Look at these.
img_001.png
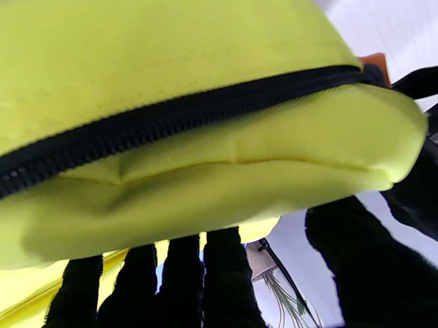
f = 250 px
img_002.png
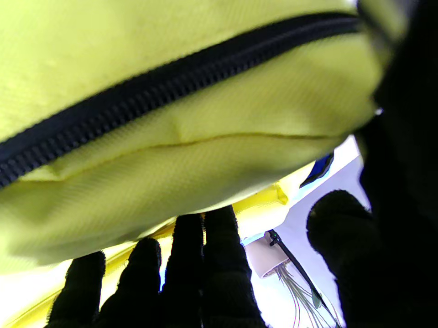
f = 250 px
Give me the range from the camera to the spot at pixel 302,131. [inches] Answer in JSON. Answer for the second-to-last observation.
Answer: {"result_in": 2.8}
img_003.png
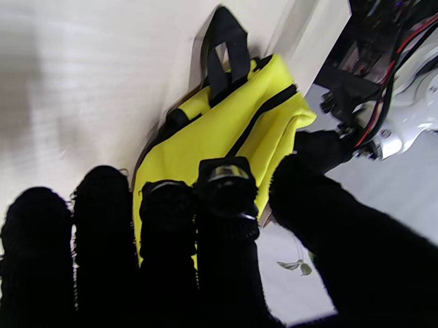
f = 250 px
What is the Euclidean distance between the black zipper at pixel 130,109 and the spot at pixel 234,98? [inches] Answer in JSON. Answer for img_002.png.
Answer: {"result_in": 1.0}
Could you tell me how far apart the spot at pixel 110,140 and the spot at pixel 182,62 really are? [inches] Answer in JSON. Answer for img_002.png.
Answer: {"result_in": 1.0}
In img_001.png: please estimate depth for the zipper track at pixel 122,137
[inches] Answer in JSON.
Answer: {"result_in": 2.2}
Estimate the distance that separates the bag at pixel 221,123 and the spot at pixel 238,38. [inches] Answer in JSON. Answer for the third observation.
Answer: {"result_in": 2.7}
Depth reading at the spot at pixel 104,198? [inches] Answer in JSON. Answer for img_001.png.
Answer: {"result_in": 2.5}
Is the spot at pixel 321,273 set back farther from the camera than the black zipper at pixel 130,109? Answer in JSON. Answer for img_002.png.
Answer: {"result": true}
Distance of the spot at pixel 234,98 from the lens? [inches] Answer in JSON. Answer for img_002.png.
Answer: {"result_in": 2.4}
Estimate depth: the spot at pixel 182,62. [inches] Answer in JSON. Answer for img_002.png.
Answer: {"result_in": 2.2}
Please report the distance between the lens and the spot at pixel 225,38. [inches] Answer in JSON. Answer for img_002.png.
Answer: {"result_in": 2.3}
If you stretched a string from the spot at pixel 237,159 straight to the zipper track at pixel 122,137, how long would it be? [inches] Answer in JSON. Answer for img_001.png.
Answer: {"result_in": 1.3}
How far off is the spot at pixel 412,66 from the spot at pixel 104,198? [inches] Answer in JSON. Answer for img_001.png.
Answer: {"result_in": 15.4}
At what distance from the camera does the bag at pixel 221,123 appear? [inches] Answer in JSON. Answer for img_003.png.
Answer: {"result_in": 8.2}
